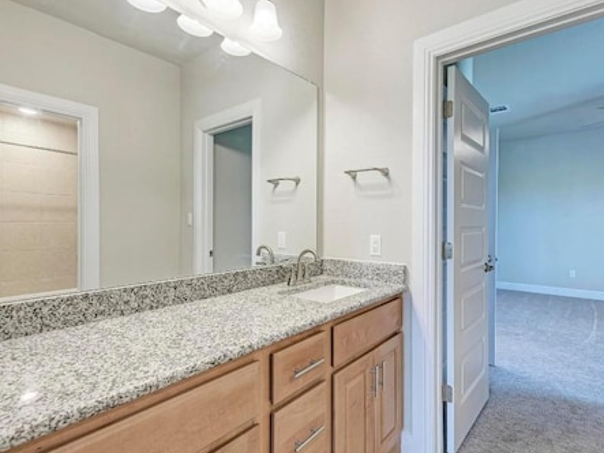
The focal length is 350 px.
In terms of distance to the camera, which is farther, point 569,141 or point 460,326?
point 569,141

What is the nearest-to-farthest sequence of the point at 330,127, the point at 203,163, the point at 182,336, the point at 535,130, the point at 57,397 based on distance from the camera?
1. the point at 57,397
2. the point at 182,336
3. the point at 203,163
4. the point at 330,127
5. the point at 535,130

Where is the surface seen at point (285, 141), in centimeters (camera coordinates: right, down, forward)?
(-8, -48, 196)

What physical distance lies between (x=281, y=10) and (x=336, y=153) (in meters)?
0.80

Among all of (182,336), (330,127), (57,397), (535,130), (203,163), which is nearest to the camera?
(57,397)

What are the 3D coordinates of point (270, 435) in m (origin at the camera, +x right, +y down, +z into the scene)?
(-0.09, 0.63, 1.07)

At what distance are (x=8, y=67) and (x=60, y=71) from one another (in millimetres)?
131

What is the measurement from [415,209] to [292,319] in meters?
0.85

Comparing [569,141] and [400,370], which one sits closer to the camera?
[400,370]

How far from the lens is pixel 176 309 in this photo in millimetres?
1361

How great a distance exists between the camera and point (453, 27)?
60.3 inches

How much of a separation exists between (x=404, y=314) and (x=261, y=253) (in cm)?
81

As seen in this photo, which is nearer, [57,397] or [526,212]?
[57,397]

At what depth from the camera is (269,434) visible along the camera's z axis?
1.06 m

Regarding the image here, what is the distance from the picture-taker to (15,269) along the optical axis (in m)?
1.10

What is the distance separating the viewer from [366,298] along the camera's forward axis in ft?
4.78

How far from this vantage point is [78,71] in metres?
1.23

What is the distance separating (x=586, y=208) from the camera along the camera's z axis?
16.4 feet

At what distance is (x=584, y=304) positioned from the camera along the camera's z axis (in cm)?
456

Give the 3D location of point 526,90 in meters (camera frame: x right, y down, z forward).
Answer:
(2.38, -1.43, 3.47)

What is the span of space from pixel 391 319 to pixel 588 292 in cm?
517

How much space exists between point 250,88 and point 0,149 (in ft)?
3.38

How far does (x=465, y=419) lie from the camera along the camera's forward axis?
1.87 meters
